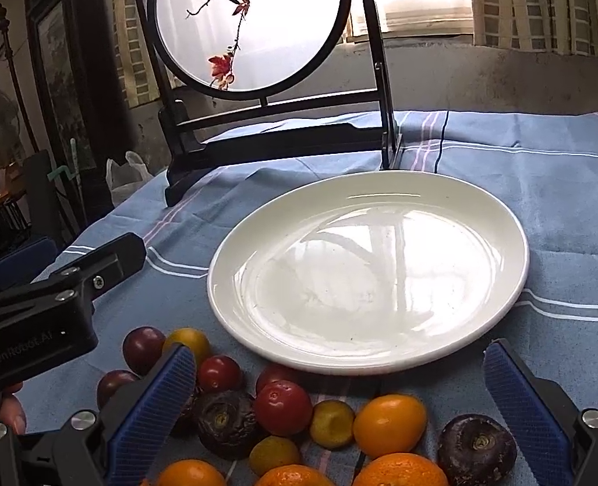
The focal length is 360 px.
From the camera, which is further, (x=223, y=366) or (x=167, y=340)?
(x=167, y=340)

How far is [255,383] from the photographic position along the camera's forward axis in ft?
0.750

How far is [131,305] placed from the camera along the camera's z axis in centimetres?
33.7

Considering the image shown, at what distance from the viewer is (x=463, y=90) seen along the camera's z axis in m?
0.956

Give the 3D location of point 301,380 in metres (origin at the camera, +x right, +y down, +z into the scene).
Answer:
(0.000, 0.089, 0.221)

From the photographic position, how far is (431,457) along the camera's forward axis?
5.93 inches

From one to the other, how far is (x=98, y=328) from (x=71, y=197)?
5.896 feet

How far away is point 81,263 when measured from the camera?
0.427 ft

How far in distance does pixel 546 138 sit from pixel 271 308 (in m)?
0.479

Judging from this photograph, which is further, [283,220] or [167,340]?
[283,220]

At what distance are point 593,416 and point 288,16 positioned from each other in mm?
494

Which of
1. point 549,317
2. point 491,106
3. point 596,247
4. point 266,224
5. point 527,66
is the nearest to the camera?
point 549,317

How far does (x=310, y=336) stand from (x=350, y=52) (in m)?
1.056

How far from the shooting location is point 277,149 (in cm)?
51.4

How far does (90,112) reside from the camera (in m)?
1.343

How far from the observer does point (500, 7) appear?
67.0 cm

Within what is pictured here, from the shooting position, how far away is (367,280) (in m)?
0.282

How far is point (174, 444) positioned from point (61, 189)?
2105mm

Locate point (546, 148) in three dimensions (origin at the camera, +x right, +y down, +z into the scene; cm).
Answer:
(35.1, -13.8, 41.2)

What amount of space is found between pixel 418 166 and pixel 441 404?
1.131 ft

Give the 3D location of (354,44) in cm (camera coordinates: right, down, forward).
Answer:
(16.2, -63.8, 101.8)

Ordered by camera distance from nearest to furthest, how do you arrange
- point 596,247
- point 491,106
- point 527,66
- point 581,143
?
point 596,247 < point 581,143 < point 527,66 < point 491,106

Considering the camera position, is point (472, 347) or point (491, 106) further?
point (491, 106)
